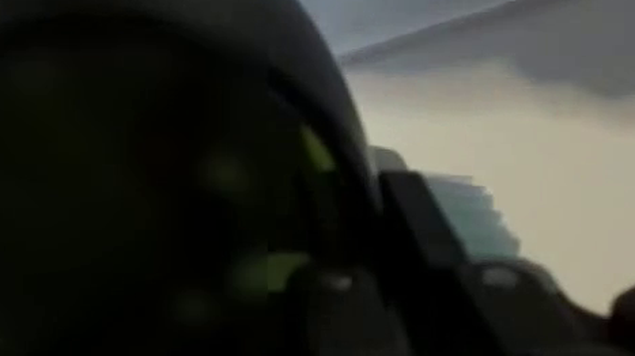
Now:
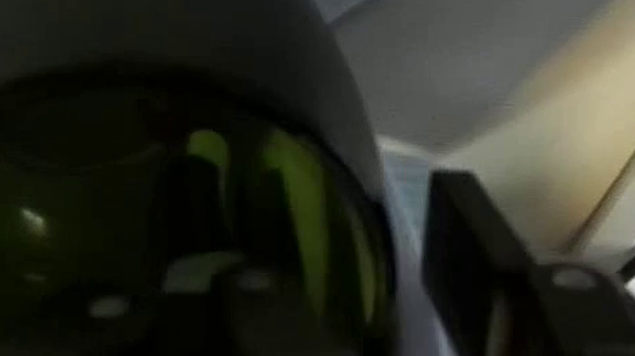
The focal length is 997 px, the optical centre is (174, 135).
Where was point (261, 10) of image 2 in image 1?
moved
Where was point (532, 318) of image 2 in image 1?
on the gripper
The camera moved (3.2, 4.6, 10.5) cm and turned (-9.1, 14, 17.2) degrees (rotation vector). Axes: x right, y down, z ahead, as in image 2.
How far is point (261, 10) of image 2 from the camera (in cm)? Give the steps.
Same point in image 1: it moved, so can't triangulate
Depth: about 15.9 cm
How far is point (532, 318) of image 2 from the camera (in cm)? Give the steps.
Same point in image 1: it moves with the camera, so can't triangulate
Depth: about 12.5 cm
